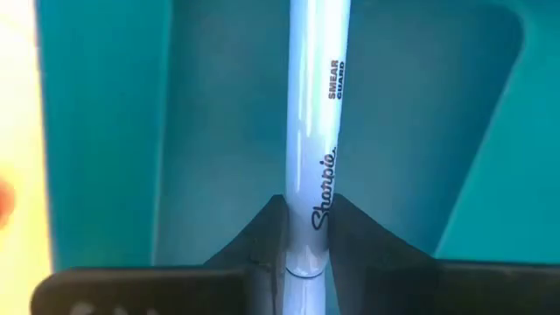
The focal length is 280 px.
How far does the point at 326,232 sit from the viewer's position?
95 mm

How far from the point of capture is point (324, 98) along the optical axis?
0.278 feet

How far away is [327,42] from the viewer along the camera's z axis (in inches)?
3.20

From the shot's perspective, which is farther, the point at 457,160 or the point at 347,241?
the point at 457,160

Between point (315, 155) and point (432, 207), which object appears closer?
point (315, 155)

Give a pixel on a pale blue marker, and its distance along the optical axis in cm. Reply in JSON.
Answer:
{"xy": [319, 104], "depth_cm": 8.5}

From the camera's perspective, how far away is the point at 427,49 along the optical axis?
0.438 feet

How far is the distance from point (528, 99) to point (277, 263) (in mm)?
146

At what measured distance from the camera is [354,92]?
14.0 centimetres

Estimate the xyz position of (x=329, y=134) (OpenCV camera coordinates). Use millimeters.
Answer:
(16, -8, 88)

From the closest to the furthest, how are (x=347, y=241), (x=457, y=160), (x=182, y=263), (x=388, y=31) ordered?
1. (x=347, y=241)
2. (x=388, y=31)
3. (x=457, y=160)
4. (x=182, y=263)

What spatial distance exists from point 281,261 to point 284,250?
12mm

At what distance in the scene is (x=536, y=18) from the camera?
0.125 metres

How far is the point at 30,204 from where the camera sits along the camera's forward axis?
0.515ft

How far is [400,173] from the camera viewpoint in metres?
0.153

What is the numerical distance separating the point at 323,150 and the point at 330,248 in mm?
32

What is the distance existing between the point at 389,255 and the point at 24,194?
0.619ft

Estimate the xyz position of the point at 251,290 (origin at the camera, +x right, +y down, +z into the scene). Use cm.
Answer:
(-0.4, 1.9, 4.1)
